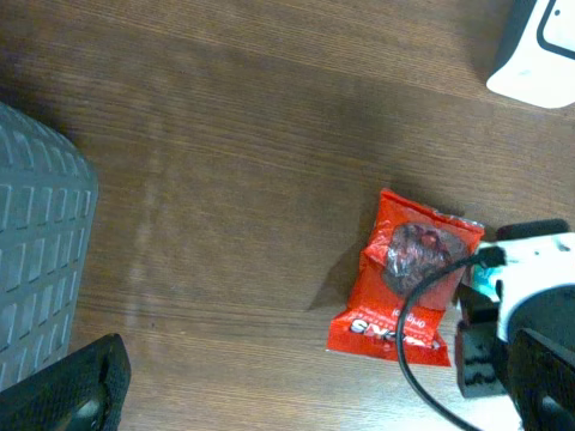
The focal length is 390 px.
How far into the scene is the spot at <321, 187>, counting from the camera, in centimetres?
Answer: Close to 38.8 centimetres.
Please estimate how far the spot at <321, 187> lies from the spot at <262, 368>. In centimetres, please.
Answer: Just about 19.1 centimetres.
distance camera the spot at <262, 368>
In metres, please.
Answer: Approximately 0.394 metres.
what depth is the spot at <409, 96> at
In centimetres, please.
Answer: Approximately 38.5 centimetres.
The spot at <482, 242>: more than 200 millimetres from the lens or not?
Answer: Yes
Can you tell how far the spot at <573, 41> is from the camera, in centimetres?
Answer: Roughly 31.4 centimetres.
